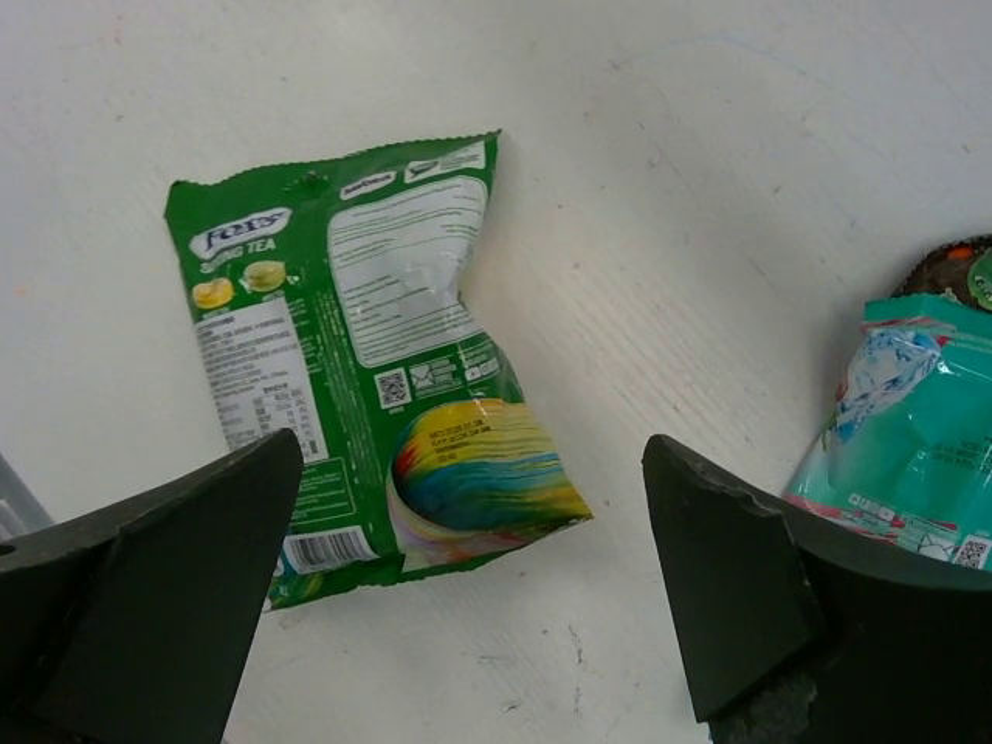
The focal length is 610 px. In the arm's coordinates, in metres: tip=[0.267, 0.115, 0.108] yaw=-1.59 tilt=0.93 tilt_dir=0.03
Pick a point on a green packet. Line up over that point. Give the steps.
Green packet: at (338, 337)
Spot straight below the gripper: (486, 438)
Gap right in the picture: about -0.052 m
Gap up in the picture: about 0.034 m
Picture right, in the arm's axes = (cos(yaw), sin(yaw)) = (cos(-1.59), sin(-1.59)) = (-0.019, -1.000)
Picture up, in the arm's axes = (-sin(yaw), cos(yaw)) = (1.000, -0.019)
Move = gap right * picture right + gap up * picture up = -0.052 * (-0.019, -1.000) + 0.034 * (1.000, -0.019) = (0.035, 0.051) m
Target = tip + move = (0.267, 0.115) + (0.035, 0.051) = (0.302, 0.166) m
Distance to move = sqrt(0.035^2 + 0.051^2) = 0.062 m
Already lined up (within 0.02 m)? 0.062 >= 0.02, so no
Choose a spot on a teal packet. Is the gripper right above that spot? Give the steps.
Teal packet: at (896, 468)
Spot straight below the gripper: (486, 438)
Gap right in the picture: about 0.136 m
Gap up in the picture: about -0.009 m
Picture right, in the arm's axes = (cos(yaw), sin(yaw)) = (cos(-1.59), sin(-1.59)) = (-0.019, -1.000)
Picture up, in the arm's axes = (-sin(yaw), cos(yaw)) = (1.000, -0.019)
Move = gap right * picture right + gap up * picture up = 0.136 * (-0.019, -1.000) + (-0.009) * (1.000, -0.019) = (-0.012, -0.136) m
Target = tip + move = (0.267, 0.115) + (-0.012, -0.136) = (0.255, -0.021) m
Distance to move = sqrt((-0.012)^2 + (-0.136)^2) = 0.137 m
Lined up (within 0.02 m)? 0.137 >= 0.02, so no
